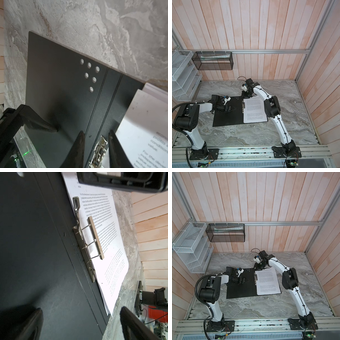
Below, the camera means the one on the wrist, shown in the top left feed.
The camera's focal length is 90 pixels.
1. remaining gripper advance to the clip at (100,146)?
2.2 centimeters.
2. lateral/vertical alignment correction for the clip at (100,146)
Right by 0.9 centimeters, down by 5.4 centimeters.
